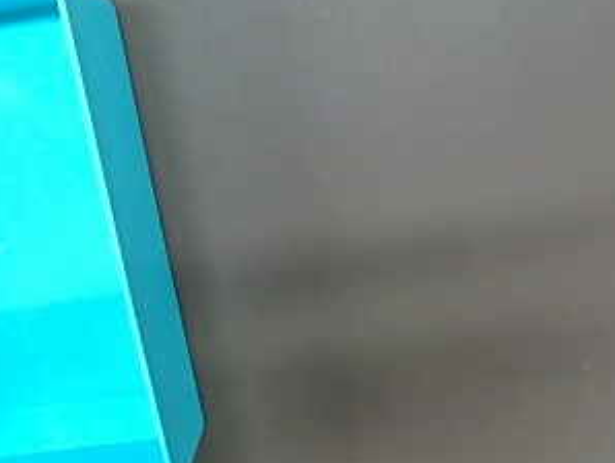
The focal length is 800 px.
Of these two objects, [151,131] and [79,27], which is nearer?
[79,27]

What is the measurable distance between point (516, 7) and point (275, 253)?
218 mm

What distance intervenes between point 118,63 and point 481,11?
0.729 feet

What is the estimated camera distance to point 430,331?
0.533 meters

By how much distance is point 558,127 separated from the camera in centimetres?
49.5

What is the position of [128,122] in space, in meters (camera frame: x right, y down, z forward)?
(-0.106, -0.065, 0.498)

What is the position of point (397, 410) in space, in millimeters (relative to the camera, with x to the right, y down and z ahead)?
(63, 124, 548)

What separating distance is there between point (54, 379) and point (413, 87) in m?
0.316

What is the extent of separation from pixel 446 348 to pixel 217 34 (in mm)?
252

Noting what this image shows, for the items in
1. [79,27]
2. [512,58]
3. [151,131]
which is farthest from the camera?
[151,131]

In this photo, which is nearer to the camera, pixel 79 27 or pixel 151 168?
pixel 79 27

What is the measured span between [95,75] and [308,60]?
131mm

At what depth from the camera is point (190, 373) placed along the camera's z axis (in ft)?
1.807

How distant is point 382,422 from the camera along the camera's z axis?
55.1 cm

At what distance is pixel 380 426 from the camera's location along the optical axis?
55.2 cm

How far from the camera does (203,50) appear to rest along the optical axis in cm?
51.2

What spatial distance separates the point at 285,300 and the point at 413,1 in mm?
209

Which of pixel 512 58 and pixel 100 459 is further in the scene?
pixel 100 459

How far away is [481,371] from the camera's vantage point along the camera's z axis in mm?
535

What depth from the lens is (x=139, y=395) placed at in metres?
0.565

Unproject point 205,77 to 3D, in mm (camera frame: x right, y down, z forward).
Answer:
(-63, -96, 515)

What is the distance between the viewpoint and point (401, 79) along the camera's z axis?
501 mm

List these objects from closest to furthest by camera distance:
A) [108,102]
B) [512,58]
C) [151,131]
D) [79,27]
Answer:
[79,27]
[108,102]
[512,58]
[151,131]
